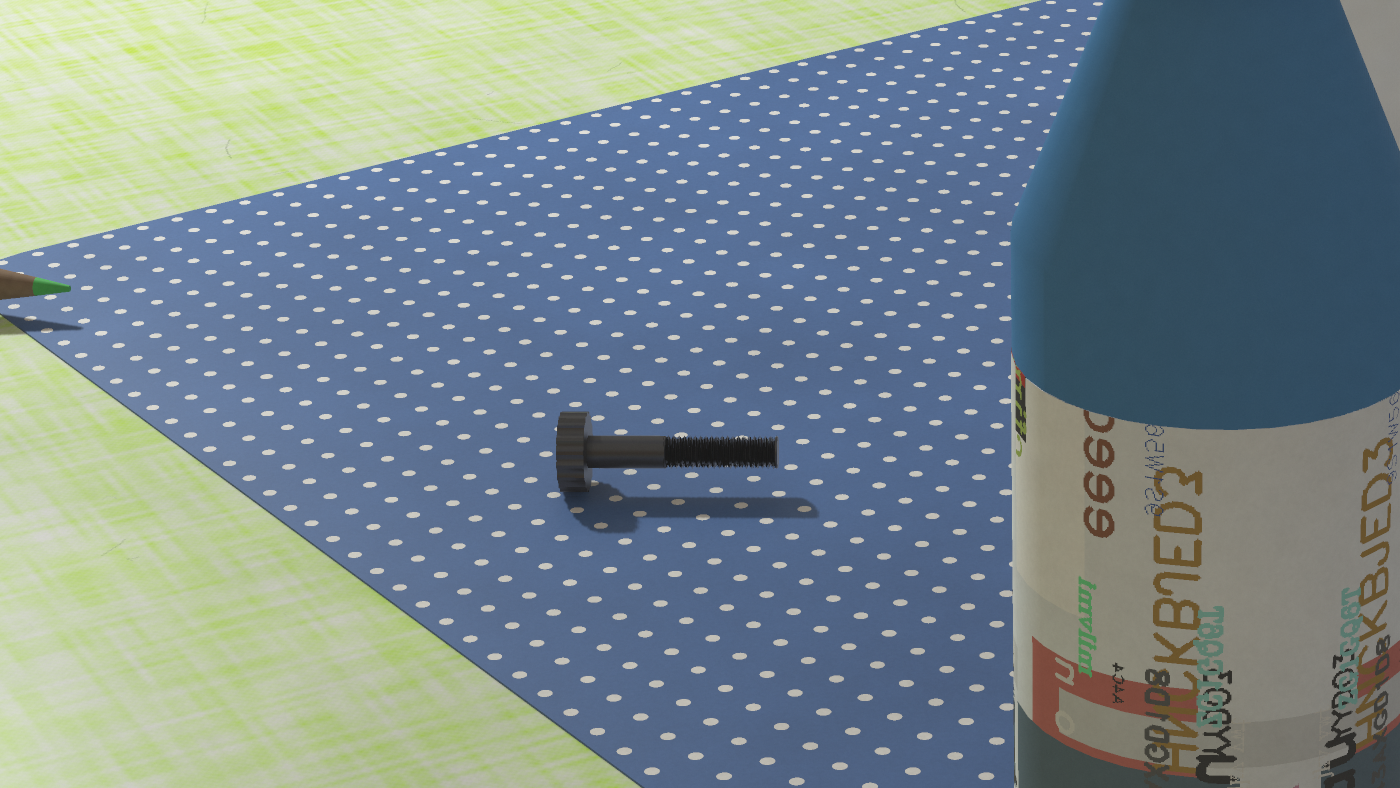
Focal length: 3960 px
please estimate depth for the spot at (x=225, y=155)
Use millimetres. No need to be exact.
The depth of the spot at (x=225, y=155) is 877 mm.
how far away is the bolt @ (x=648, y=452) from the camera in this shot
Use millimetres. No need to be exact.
From where the picture was taken, the bolt @ (x=648, y=452) is about 700 mm away.
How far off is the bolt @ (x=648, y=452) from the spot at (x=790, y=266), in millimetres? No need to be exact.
The real-world distance between the spot at (x=790, y=266) and the bolt @ (x=648, y=452) is approximately 112 mm.
